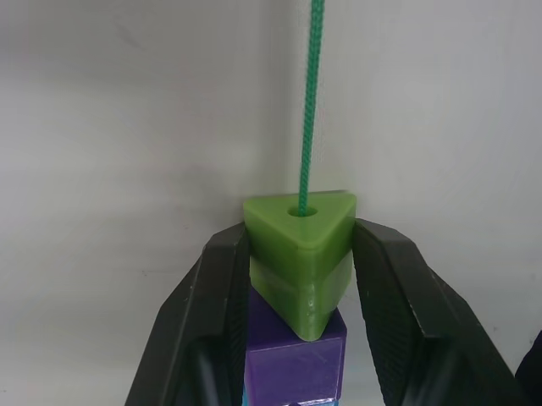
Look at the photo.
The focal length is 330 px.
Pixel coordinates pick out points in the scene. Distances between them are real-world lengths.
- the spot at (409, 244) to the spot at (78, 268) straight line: 3.8 in
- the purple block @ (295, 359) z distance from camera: 3.8 in
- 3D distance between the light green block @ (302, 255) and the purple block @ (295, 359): 1.5 in
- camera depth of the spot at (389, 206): 4.1 in
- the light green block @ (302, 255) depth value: 3.0 in
